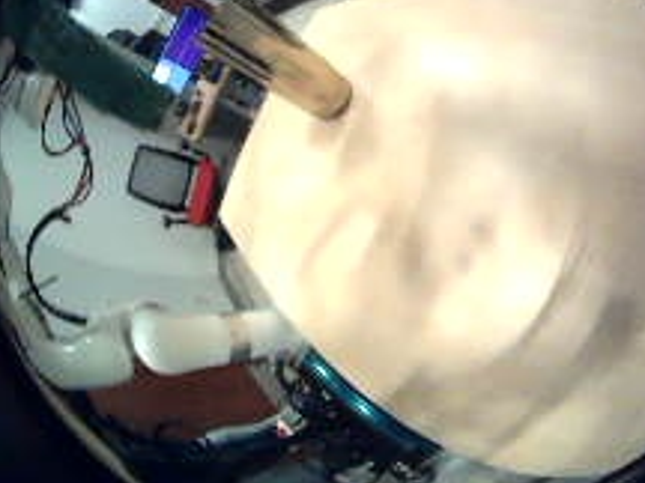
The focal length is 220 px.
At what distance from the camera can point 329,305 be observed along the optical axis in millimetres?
391

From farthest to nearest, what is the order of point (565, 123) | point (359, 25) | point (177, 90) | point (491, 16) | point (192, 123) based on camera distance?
point (177, 90) → point (192, 123) → point (359, 25) → point (491, 16) → point (565, 123)

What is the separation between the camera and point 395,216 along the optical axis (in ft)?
1.00

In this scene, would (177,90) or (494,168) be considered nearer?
(494,168)

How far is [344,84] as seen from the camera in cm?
34.2

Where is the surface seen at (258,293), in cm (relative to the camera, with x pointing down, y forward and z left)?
(43.8, 190.8, 52.0)

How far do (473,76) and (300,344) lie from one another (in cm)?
59.2

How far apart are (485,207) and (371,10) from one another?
527 mm

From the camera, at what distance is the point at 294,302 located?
0.46 metres

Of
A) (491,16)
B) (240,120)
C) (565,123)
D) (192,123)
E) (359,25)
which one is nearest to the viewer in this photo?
(565,123)

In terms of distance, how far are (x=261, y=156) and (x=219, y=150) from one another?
202.4cm

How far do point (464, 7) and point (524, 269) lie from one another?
0.44 m

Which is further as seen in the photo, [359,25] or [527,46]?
[359,25]

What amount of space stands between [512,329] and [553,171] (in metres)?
0.19

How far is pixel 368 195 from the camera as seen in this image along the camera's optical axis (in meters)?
0.34

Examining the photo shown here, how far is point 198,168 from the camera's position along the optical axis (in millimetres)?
1743

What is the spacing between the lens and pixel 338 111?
0.37 m

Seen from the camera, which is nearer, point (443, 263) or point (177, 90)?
point (443, 263)

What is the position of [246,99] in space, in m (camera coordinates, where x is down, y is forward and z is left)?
(-0.838, 1.214, 0.527)

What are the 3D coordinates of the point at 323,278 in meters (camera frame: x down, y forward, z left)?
(0.064, 0.401, -0.002)

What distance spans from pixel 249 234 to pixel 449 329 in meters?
0.49

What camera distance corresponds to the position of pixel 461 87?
0.22 m

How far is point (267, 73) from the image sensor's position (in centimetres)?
27.5
